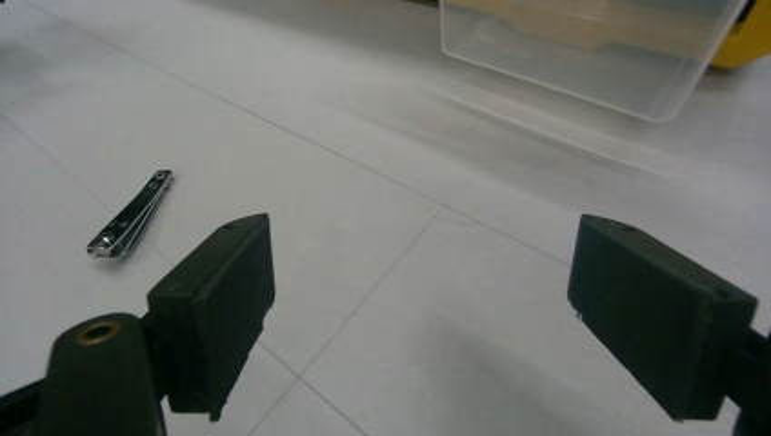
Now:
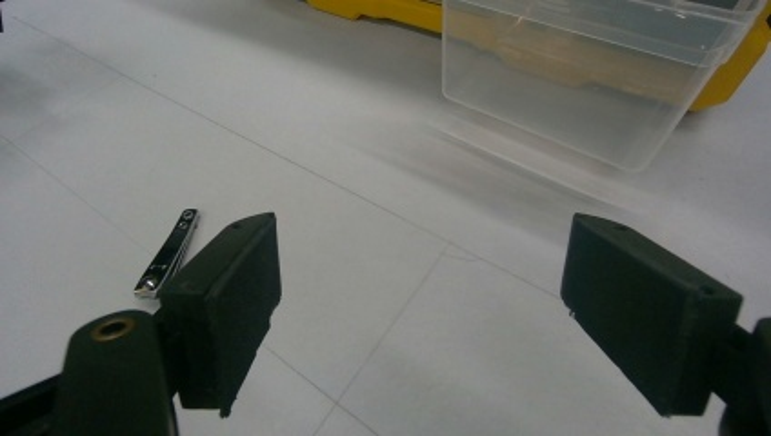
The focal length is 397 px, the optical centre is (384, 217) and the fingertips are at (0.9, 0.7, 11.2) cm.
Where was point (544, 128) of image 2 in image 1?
[555, 81]
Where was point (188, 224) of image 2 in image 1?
[159, 184]
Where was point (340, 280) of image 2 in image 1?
[317, 244]
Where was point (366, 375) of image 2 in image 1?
[336, 346]
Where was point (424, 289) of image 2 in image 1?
[411, 254]
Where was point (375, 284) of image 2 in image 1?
[356, 248]
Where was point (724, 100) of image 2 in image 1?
[763, 55]
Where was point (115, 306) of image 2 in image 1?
[69, 266]
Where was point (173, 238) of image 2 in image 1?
[140, 198]
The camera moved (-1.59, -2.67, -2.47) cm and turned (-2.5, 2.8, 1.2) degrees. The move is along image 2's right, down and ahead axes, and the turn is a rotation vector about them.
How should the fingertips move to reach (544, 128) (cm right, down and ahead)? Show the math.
Same point in image 1: (555, 81)
Lens distortion: small
With the camera's turn undone = (555, 81) rotated by (2.5, -2.8, -1.2) degrees = (532, 61)
Shift in y = 61 - 128 = -67 px
Pixels from centre = 61 - 217 = -156 px
Depth = (focal length · move down - pixels from centre · move ahead) / shift = (397 · (-2.67) - (-156) · (-2.47)) / (-67) = (-1059.99 - 385.32) / (-67) = -1445.31 / (-67) = 21.6 cm
Right of the camera = (x - centre x) · depth / focal length = (544 - 384) · 21.6 / 397 = 8.7 cm
Down from the camera = (y - centre y) · depth / focal length = (128 - 217) · 21.6 / 397 = -4.8 cm
From the fingertips = (right, down, depth) - fingertips = (8.7, -4.8, 21.6) - (0.9, 0.7, 11.2) = (7.8, -5.5, 10.4) cm
Between the fingers? no
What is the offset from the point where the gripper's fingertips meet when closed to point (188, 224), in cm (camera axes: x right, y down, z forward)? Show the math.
Same point in image 1: (159, 184)
Lens distortion: small
With the camera's turn undone = (159, 184) rotated by (2.5, -2.8, -1.2) degrees = (131, 170)
Shift in x = 131 - 188 = -57 px
Pixels from centre = 131 - 384 = -253 px
Depth = (focal length · move right - pixels from centre · move ahead) / shift = (397 · (-1.59) - (-253) · (-2.47)) / (-57) = (-631.23 - 624.91) / (-57) = -1256.14 / (-57) = 22.0 cm
Right of the camera = (x - centre x) · depth / focal length = (188 - 384) · 22.0 / 397 = -10.9 cm
Down from the camera = (y - centre y) · depth / focal length = (224 - 217) · 22.0 / 397 = 0.4 cm
From the fingertips = (right, down, depth) - fingertips = (-10.9, 0.4, 22.0) - (0.9, 0.7, 11.2) = (-11.8, -0.3, 10.8) cm
Between the fingers? no
